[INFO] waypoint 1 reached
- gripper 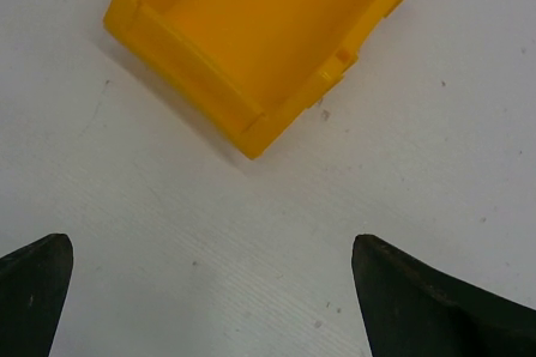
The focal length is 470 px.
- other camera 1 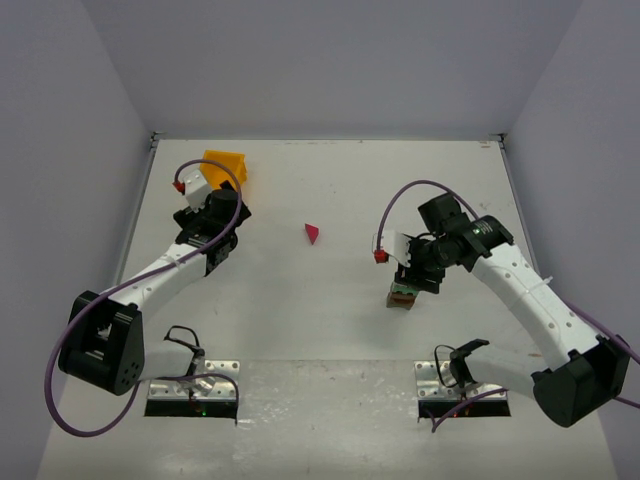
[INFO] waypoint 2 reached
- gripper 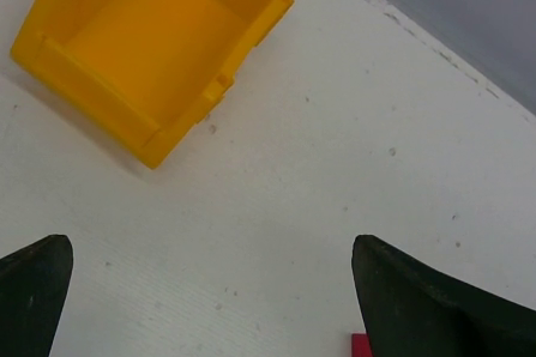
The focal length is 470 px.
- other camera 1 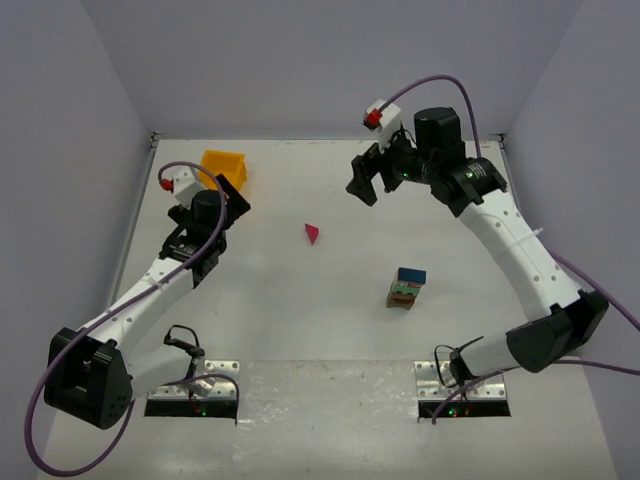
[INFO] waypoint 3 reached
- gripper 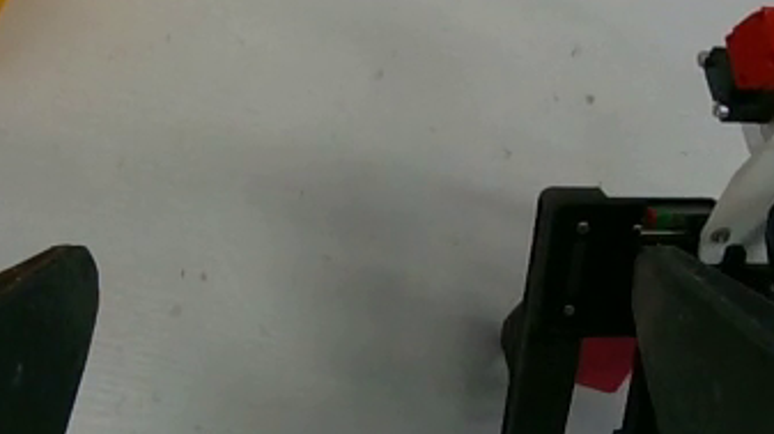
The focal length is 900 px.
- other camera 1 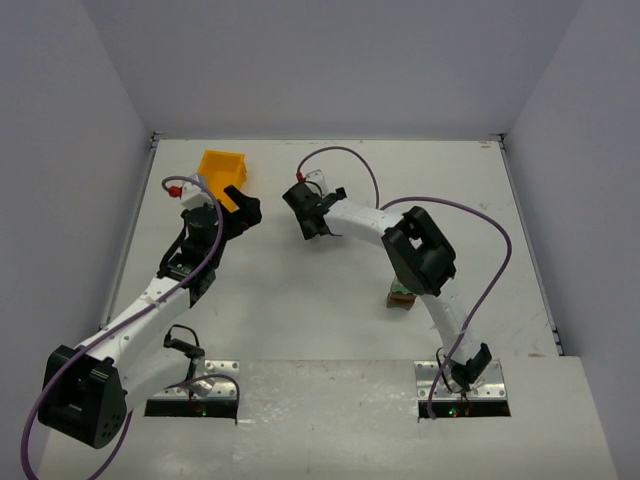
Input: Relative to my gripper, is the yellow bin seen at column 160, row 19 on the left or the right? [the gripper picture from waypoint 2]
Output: left
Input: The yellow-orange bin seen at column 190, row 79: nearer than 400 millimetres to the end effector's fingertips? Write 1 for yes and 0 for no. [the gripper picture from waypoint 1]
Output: 1
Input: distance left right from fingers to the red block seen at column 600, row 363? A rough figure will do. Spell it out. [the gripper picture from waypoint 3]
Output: right seventy-nine millimetres
